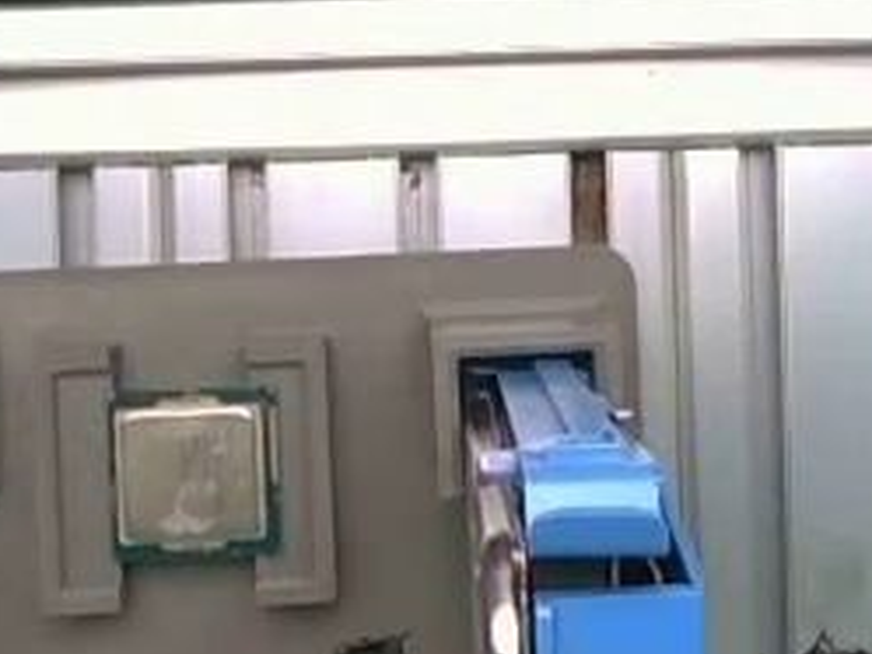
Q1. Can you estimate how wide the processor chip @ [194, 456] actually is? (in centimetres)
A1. 3.3 cm.

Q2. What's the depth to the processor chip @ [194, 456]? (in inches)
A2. 11.7 in.

